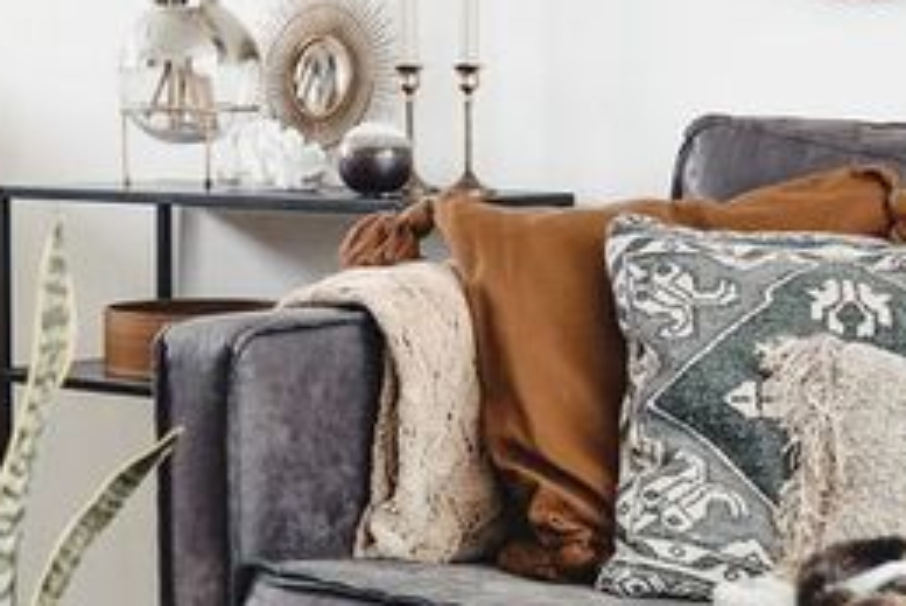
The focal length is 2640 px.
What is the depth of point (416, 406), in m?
2.660
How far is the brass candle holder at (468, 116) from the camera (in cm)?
340.4
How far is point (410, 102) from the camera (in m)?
3.479
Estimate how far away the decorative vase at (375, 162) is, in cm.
333.4
